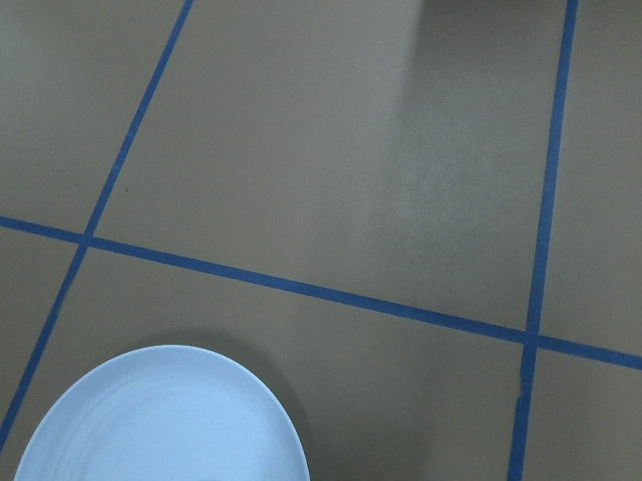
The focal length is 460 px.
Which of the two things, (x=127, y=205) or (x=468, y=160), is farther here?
(x=127, y=205)

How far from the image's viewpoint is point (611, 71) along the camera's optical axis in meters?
0.426

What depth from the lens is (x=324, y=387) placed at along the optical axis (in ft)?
1.215

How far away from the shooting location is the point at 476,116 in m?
0.428

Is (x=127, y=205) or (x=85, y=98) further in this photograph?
(x=85, y=98)

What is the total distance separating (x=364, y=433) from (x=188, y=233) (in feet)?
0.755

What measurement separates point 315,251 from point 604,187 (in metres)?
0.251

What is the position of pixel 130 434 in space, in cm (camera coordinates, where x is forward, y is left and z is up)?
(37.0, 15.3, -15.6)

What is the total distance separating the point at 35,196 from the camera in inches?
18.04

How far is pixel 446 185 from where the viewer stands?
1.346 ft

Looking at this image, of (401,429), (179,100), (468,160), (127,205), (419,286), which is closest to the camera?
(401,429)

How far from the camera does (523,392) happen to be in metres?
0.351

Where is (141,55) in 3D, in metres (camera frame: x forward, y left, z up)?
(0.499, 0.194, 0.198)

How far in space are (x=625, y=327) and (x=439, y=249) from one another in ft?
0.497

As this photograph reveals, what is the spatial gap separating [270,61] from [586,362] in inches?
15.58

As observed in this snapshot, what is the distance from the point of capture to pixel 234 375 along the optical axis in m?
0.361

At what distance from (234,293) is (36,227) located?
0.696ft

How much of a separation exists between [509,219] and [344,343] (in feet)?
0.570

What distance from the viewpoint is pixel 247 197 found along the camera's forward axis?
0.430m

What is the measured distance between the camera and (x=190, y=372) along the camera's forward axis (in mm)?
373

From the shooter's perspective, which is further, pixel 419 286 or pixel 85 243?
pixel 85 243

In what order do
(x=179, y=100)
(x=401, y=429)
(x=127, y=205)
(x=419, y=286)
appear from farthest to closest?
(x=179, y=100) → (x=127, y=205) → (x=419, y=286) → (x=401, y=429)

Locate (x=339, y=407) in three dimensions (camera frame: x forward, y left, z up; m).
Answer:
(0.364, -0.014, -0.132)
